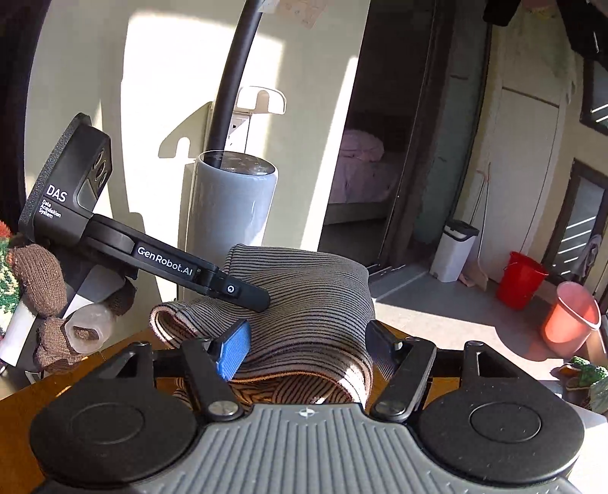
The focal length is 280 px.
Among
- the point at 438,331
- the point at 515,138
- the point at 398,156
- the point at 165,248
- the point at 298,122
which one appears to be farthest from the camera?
the point at 398,156

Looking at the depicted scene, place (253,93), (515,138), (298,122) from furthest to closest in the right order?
(515,138) > (298,122) > (253,93)

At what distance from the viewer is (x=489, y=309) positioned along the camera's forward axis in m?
1.521

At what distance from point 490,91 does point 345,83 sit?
1.859 metres

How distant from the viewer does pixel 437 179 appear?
6.596 feet

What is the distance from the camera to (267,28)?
0.458m

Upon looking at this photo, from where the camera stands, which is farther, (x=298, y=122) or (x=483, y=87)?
(x=483, y=87)

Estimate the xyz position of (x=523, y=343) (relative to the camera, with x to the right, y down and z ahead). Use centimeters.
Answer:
(125.4, 49.0, 122.9)

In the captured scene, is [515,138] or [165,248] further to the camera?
[515,138]

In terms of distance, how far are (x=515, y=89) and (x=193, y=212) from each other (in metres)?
2.452

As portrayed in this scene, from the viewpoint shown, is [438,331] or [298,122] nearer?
[298,122]

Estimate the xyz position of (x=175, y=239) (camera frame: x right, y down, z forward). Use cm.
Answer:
(-28.7, -4.3, 57.2)

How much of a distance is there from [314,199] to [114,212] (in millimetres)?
535

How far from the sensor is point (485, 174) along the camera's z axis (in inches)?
71.63

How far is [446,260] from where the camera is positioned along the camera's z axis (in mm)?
1717

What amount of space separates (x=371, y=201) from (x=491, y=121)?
1.251m

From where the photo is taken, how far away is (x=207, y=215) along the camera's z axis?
0.330 metres

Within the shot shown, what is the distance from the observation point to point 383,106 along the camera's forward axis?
5.750ft

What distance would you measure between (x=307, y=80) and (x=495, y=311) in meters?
1.716

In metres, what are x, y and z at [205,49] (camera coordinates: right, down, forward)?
(-0.194, -0.403, 0.408)

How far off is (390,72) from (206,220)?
177.2cm

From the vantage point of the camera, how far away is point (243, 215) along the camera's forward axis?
334 millimetres

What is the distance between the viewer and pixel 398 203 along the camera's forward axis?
59.96 inches
